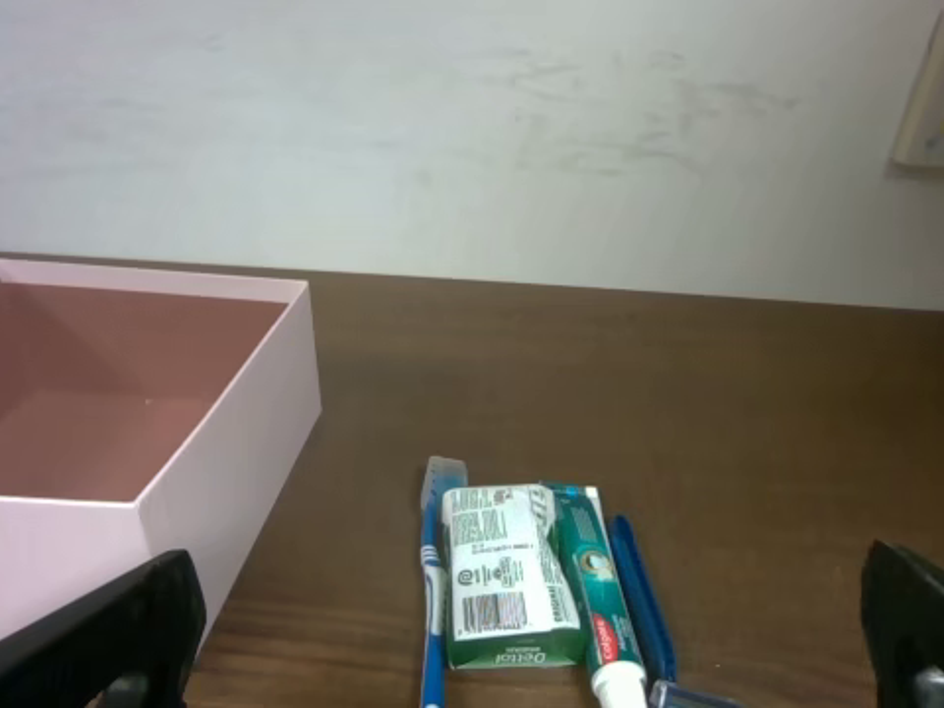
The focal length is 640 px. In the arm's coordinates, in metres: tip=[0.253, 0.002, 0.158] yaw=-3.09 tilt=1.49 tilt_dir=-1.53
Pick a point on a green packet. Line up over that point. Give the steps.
Green packet: at (512, 628)
Where the gripper would land: below the picture
Gap right in the picture ≈ 0.009 m
Gap up in the picture ≈ 0.101 m
Picture right, in the arm's axes = (cos(yaw), sin(yaw)) = (cos(-3.09), sin(-3.09)) = (-0.999, -0.052)
Picture up, in the arm's axes = (-sin(yaw), cos(yaw)) = (0.052, -0.999)
Move = gap right · picture right + gap up · picture up = 0.009 · (-0.999, -0.052) + 0.101 · (0.052, -0.999) = (-0.004, -0.101) m
Target = tip + move = (0.253, 0.002) + (-0.004, -0.101) = (0.249, -0.099) m
Distance to move = √((-0.004)² + (-0.101)²) = 0.101 m
Lined up already (within 0.02 m)? 0.101 ≥ 0.02, so no
